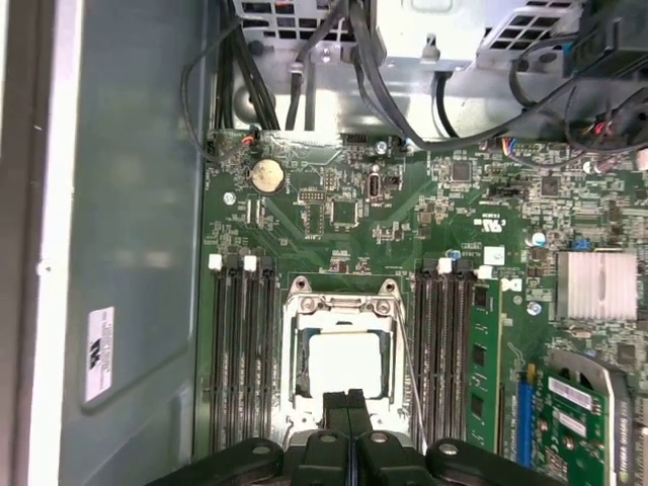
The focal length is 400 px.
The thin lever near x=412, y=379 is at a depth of 0.247 metres.
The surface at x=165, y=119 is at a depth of 0.193 metres.
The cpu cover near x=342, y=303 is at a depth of 0.245 metres.
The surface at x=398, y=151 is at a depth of 0.256 metres.
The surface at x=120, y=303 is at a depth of 0.154 metres.
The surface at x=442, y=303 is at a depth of 0.249 metres.
